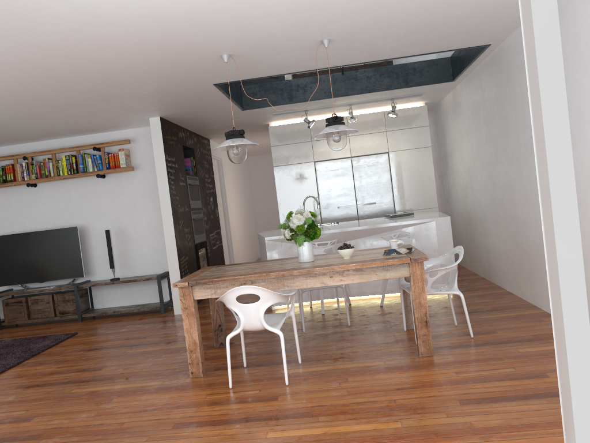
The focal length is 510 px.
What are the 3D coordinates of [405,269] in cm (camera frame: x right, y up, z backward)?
(81, -35, -373)

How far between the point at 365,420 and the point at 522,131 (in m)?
3.13

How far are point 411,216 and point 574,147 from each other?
2.65 m

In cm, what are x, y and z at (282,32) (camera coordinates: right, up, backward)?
(-10, 142, -384)

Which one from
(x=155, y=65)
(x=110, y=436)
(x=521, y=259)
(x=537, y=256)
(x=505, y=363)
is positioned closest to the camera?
(x=110, y=436)

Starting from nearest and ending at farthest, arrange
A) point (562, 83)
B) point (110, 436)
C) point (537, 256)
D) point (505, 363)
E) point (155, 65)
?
point (562, 83) → point (110, 436) → point (505, 363) → point (155, 65) → point (537, 256)

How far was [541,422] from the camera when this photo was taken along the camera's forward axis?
2.53m

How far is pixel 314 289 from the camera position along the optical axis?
15.9ft

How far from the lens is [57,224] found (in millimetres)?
7161

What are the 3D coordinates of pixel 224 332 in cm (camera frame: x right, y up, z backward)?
(-65, -102, -469)

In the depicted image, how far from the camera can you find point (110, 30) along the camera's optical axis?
340 cm

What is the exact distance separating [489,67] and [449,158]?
2.47 meters

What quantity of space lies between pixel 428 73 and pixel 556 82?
192 inches

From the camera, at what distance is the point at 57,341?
564cm

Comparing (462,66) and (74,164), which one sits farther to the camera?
(74,164)

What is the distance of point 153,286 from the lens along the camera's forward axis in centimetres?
708

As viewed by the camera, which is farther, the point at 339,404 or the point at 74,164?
the point at 74,164

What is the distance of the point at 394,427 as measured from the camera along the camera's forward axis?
2.67 m

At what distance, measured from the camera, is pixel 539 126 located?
1.82 m

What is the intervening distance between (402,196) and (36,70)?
17.2 feet

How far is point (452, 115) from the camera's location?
7.20 meters

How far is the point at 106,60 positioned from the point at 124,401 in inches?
101

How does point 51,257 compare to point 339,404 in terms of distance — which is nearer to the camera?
point 339,404
